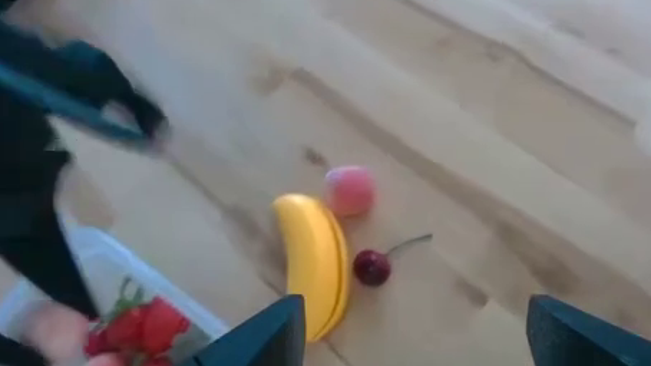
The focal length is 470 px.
Query: Determine whether the cherry at (373, 267) is down or up from the pink fruit at (350, 180) in the image.
(1) up
(2) down
Result: 2
Query: Is the pink fruit at (350, 180) to the right of the tool center point of the end effector?
(1) No
(2) Yes
Result: 1
Query: Moving forward 4 in, would the gripper's fingertips go farther than the cherry at (373, 267)?
(1) No
(2) Yes
Result: 1
Query: Can you say whether moving the gripper left would take it away from the cherry at (373, 267)?
(1) No
(2) Yes
Result: 1
Query: Determine whether the banana at (311, 231) lies to the left or right of the gripper fingers in image coordinates.
(1) right
(2) left
Result: 2
